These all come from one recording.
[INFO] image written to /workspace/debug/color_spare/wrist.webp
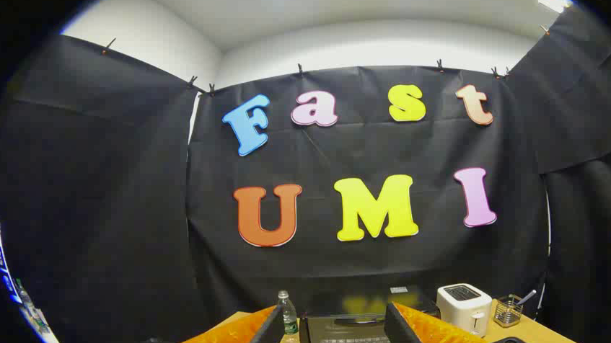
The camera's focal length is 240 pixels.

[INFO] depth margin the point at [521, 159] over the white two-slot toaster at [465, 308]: 40 cm
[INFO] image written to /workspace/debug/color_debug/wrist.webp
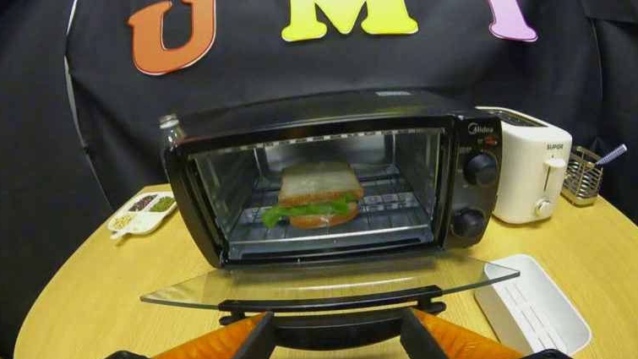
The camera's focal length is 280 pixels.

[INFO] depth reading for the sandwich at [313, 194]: 30 cm
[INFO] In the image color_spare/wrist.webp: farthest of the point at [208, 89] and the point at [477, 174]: the point at [208, 89]
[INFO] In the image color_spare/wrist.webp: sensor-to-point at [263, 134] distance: 110 cm
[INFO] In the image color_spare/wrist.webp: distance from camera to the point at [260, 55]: 147 cm
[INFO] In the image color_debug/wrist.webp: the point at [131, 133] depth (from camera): 66 cm
